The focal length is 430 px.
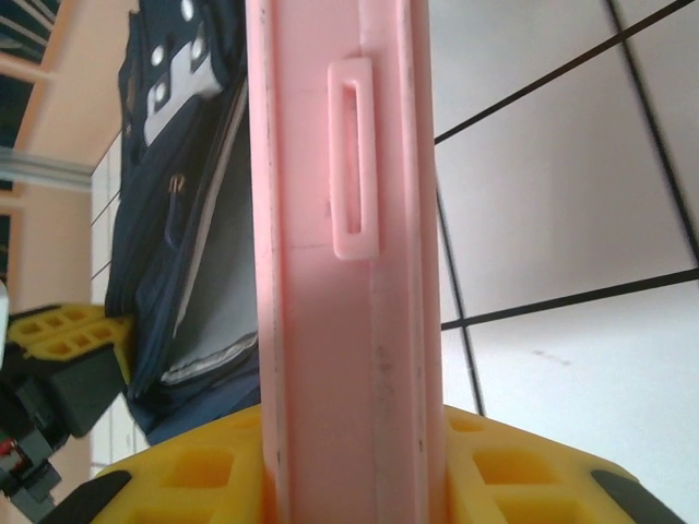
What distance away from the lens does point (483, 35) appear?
0.725ft

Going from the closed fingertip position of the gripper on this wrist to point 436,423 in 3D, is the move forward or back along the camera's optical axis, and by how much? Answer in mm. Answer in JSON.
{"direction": "back", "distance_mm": 31}

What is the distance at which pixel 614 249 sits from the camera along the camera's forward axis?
0.564 ft

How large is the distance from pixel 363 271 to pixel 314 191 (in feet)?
0.045

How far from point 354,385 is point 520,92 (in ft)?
0.636

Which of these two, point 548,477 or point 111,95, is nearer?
point 548,477

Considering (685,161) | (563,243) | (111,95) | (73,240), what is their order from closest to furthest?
(685,161), (563,243), (111,95), (73,240)

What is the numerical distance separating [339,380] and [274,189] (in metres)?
0.029

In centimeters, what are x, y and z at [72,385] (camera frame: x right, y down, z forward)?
(-14.4, 6.2, 22.2)

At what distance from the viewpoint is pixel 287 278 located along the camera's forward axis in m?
0.061

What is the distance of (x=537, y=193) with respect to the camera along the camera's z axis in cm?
19.6

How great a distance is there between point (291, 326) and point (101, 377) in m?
0.229

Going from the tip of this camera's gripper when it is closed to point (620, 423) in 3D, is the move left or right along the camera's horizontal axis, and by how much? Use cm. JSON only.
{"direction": "right", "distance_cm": 10.4}

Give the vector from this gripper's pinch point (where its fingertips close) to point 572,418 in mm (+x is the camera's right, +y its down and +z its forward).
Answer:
(92, 29, 86)

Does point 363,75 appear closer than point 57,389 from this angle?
Yes

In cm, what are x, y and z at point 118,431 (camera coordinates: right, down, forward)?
(-32.1, 23.0, 59.5)

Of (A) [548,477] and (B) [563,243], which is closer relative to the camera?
(A) [548,477]

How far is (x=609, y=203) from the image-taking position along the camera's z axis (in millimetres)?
174

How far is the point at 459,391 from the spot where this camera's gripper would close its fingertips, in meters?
0.139

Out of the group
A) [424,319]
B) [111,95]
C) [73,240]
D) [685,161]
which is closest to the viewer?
[424,319]

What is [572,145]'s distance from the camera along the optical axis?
0.611 ft

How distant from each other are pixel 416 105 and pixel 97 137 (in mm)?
814

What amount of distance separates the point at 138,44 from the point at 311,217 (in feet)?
1.283

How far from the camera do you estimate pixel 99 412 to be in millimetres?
246

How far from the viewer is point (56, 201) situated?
2.630 feet

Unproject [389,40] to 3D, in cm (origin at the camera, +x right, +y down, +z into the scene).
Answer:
(0.6, -3.3, 6.3)

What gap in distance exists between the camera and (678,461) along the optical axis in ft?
0.502
